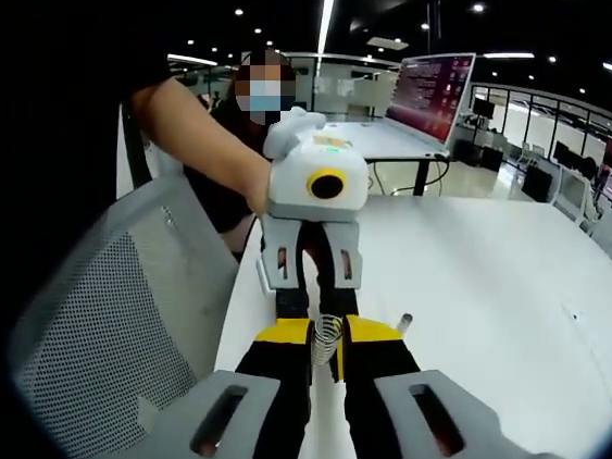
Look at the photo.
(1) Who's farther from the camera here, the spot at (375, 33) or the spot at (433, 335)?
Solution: The spot at (375, 33)
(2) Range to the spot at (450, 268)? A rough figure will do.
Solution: Around 0.34 m
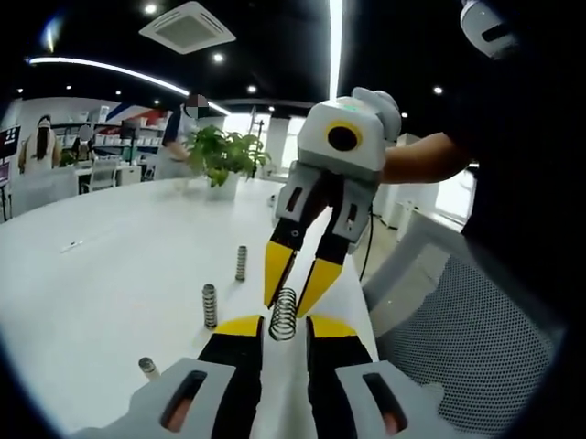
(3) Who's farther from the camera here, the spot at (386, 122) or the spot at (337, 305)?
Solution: The spot at (337, 305)
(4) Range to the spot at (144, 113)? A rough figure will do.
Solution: Around 3.28 m
